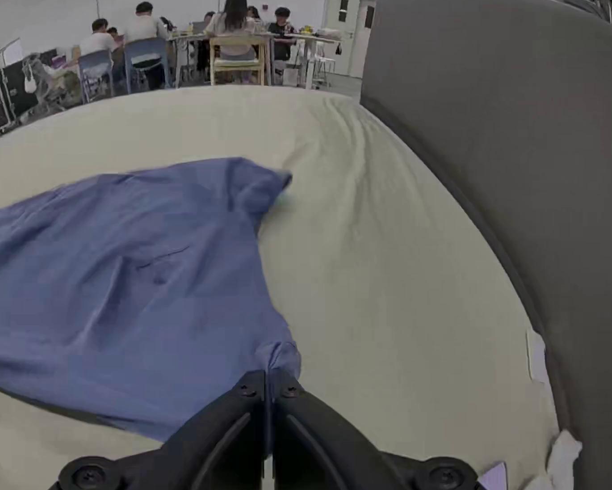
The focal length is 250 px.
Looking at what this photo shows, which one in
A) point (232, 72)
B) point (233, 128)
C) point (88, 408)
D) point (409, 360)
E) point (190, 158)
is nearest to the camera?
point (88, 408)

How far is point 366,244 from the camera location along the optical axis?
0.337 m

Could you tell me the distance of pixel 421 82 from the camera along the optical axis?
56.7 centimetres

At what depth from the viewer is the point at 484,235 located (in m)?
0.422

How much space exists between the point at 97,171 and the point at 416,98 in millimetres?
794

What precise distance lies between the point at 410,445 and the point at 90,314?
1.017ft

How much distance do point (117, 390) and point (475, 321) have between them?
391 mm

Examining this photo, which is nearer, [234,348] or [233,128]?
[234,348]

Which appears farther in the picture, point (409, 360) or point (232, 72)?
point (232, 72)

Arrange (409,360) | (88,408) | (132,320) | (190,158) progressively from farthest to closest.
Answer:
(190,158) → (409,360) → (132,320) → (88,408)

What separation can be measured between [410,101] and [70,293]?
0.836m

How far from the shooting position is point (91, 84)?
6.887 ft

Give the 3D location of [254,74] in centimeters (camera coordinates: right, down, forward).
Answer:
(-51.4, -198.1, 248.9)

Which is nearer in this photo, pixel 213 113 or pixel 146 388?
pixel 146 388

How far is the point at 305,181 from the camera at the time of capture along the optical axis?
418mm

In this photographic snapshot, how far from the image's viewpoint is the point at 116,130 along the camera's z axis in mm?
515

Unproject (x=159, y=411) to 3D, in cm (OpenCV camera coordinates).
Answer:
(-9.2, 10.8, 12.1)

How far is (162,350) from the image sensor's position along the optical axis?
0.501ft

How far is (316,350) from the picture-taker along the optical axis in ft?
0.741

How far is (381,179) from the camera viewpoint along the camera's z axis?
469 mm

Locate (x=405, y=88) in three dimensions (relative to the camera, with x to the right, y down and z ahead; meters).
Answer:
(0.310, -0.465, 0.643)

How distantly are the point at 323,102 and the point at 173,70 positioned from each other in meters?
2.728

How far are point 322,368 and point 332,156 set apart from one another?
412mm
